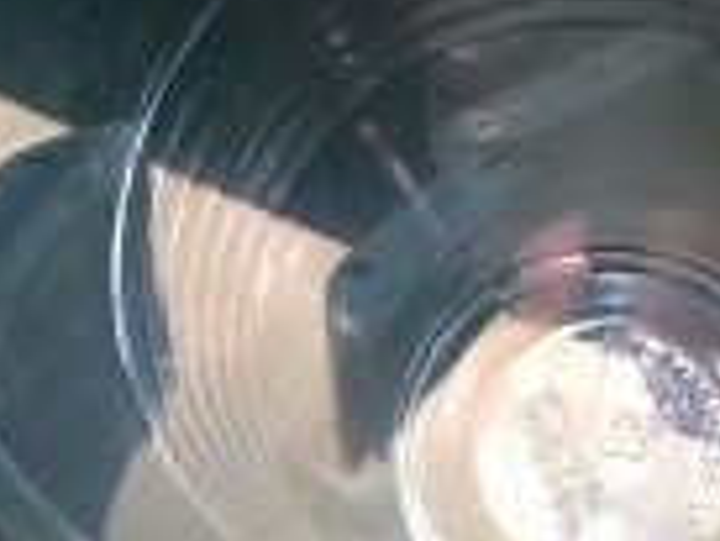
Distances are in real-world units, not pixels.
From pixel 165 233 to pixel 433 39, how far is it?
0.136 ft

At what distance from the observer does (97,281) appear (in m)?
0.11

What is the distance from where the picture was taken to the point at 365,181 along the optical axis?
0.472 feet

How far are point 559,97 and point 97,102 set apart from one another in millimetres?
60

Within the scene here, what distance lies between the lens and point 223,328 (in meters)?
0.13

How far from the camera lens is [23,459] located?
0.263 ft

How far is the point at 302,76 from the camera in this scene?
0.14m

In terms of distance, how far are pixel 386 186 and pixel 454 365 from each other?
0.02m

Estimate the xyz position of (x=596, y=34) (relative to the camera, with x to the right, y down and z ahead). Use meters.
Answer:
(0.029, -0.029, 0.136)

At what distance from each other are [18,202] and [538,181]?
2.89 inches

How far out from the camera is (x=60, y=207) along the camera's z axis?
10.3cm

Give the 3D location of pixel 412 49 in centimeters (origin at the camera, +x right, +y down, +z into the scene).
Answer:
(0.6, -2.7, 13.9)

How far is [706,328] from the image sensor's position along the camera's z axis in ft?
0.48

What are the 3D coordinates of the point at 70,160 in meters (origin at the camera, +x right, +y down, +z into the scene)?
(-0.027, -0.010, 0.106)

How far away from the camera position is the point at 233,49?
5.04 inches

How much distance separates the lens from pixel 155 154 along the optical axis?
122mm

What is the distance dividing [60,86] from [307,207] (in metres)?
0.04
